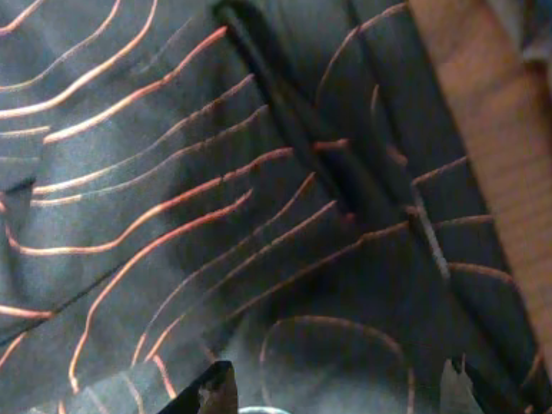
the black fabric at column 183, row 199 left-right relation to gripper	left
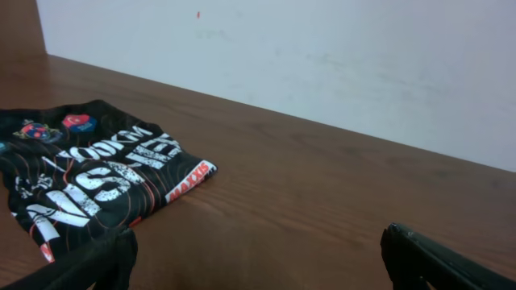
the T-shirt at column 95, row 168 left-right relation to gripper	left
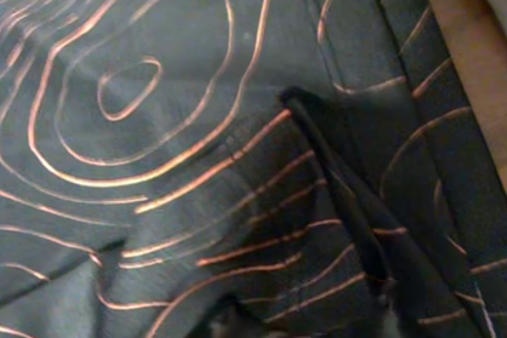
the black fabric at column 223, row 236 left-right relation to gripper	left
